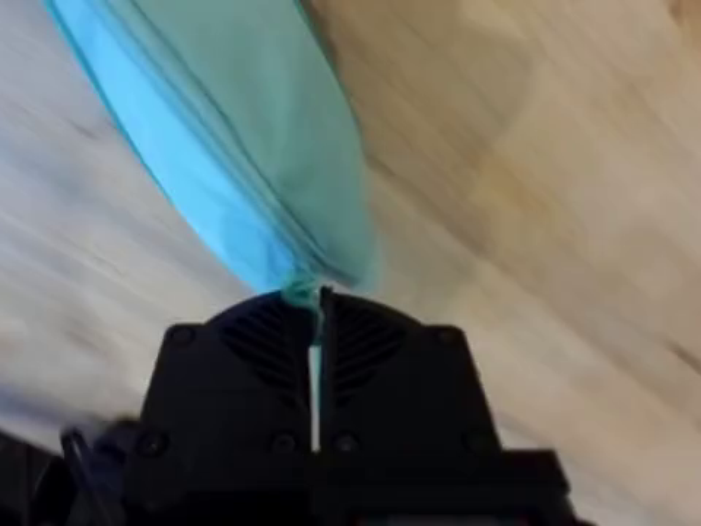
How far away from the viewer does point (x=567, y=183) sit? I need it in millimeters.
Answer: 286 mm
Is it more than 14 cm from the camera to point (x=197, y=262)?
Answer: yes
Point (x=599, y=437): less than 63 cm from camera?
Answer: yes
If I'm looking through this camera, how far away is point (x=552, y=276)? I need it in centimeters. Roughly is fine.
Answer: 32 cm
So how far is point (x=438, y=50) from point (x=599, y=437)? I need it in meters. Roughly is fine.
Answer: 0.32 m
